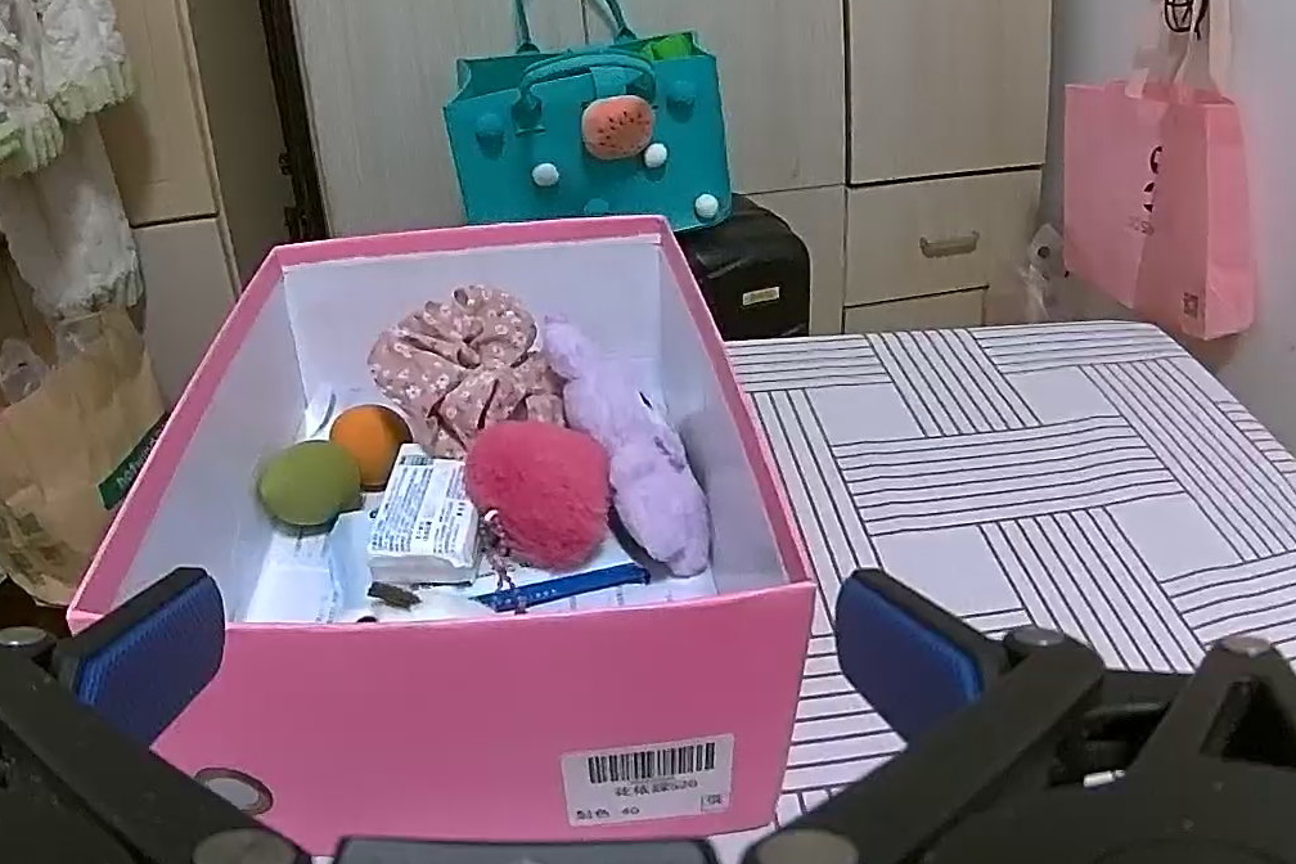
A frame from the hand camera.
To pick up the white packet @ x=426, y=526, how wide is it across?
41 mm
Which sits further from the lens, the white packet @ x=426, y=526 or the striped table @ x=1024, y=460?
The striped table
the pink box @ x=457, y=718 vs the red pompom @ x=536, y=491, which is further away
The red pompom
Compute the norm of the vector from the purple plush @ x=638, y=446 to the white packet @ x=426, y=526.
91 mm
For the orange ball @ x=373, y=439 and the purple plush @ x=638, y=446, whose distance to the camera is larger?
The orange ball
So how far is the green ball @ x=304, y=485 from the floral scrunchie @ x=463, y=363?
89 mm
